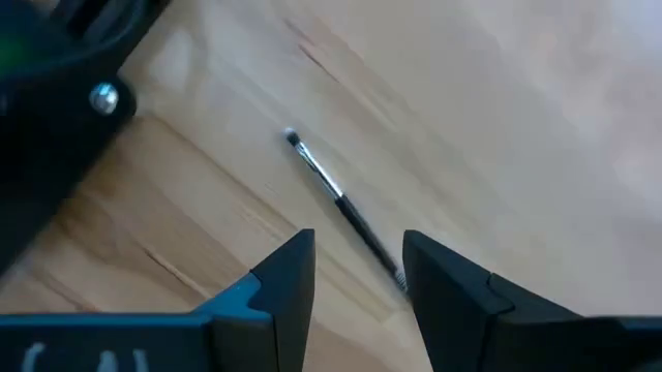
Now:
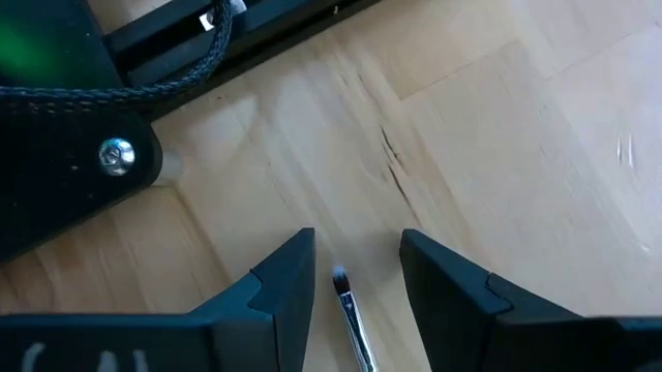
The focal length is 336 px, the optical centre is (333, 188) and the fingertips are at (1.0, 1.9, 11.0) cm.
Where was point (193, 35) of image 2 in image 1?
out of view
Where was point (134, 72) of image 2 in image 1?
[88, 32]
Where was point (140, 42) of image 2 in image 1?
[78, 9]
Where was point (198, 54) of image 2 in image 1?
[123, 4]
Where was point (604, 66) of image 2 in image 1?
out of view
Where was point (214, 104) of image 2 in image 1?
[156, 44]
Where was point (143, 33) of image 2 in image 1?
[77, 1]
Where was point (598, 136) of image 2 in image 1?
out of view
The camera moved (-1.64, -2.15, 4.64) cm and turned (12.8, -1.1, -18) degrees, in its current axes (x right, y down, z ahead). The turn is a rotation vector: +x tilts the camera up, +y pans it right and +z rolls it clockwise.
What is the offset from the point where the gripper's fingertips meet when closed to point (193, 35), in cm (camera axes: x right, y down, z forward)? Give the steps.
In image 1: out of view, so can't triangulate
Depth ~ 10.0 cm
Right of the camera = (x - centre x) * depth / focal length = (193 - 333) * 10.0 / 336 = -4.2 cm
Down from the camera = (y - centre y) * depth / focal length = (35 - 188) * 10.0 / 336 = -4.6 cm
Offset = (right, down, depth) - fingertips = (-4.2, -4.6, 10.0) - (1.0, 1.9, 11.0) = (-5.2, -6.5, -1.0) cm
Between the fingers? no
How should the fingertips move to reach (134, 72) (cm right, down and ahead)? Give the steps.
In image 1: (88, 32)
Lens distortion: small, but the parallax is too slight for a reliable depth
Depth ~ 9.6 cm
Right of the camera = (x - centre x) * depth / focal length = (134 - 333) * 9.6 / 336 = -5.7 cm
Down from the camera = (y - centre y) * depth / focal length = (72 - 188) * 9.6 / 336 = -3.3 cm
Offset = (right, down, depth) - fingertips = (-5.7, -3.3, 9.6) - (1.0, 1.9, 11.0) = (-6.7, -5.2, -1.4) cm
Between the fingers? no
